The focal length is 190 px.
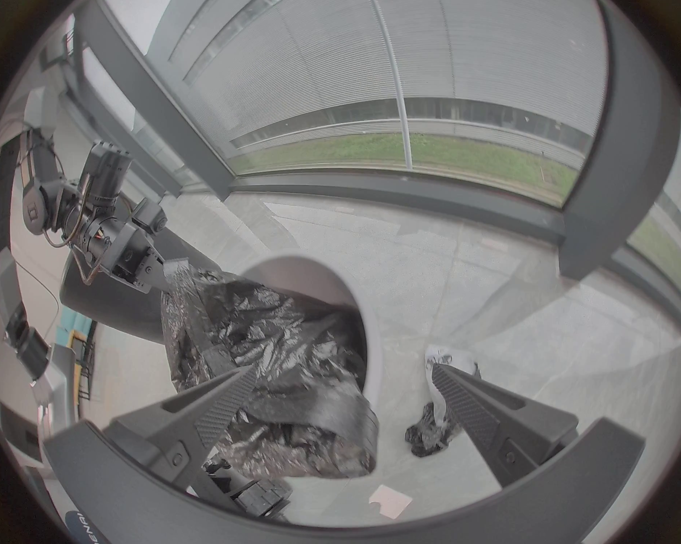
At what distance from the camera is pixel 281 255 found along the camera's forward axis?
22.5 cm

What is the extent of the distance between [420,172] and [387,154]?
0.337 feet

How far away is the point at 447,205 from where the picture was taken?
41.4 centimetres

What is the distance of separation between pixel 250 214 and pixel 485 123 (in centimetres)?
85.0

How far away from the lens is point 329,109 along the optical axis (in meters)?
0.41

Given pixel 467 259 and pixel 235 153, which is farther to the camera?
pixel 235 153

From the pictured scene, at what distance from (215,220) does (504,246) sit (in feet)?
3.89

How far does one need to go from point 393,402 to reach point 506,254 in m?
0.40

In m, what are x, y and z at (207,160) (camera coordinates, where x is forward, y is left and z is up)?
(0.783, 0.707, 0.592)

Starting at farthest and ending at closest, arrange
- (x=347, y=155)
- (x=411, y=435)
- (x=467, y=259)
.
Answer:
1. (x=347, y=155)
2. (x=467, y=259)
3. (x=411, y=435)

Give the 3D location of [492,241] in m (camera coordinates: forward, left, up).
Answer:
(0.366, -0.357, 0.073)

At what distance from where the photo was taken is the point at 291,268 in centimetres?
23.5

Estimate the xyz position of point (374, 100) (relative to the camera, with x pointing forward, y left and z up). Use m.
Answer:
(0.344, -0.079, 0.402)

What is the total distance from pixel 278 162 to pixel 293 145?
0.514 ft

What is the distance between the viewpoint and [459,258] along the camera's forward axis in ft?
1.24

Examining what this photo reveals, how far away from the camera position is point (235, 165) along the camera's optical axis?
852 mm

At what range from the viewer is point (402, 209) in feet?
1.62

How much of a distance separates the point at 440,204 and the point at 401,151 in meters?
0.17

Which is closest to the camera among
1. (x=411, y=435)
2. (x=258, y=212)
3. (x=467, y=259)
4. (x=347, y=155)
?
(x=411, y=435)

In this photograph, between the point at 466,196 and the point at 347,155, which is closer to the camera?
the point at 466,196

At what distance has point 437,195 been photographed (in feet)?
1.38

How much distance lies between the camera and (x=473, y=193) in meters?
0.39

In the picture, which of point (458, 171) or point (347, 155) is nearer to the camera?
point (458, 171)
